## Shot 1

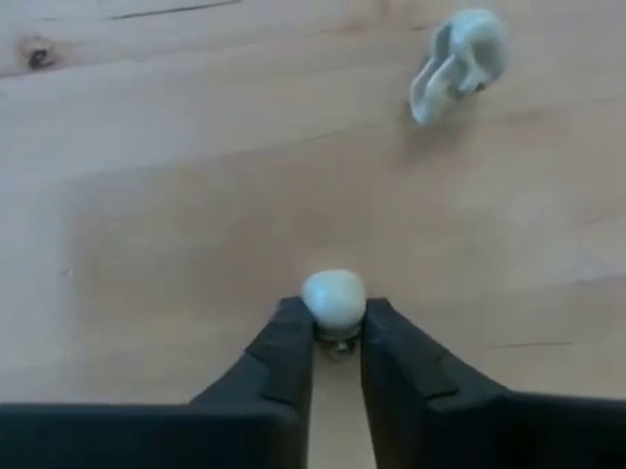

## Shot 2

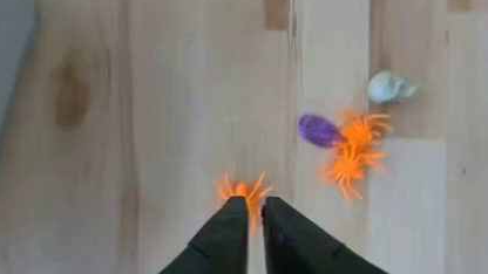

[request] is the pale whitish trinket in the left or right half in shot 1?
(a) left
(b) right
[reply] (b)
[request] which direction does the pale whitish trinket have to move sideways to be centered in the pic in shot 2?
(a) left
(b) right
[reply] (a)
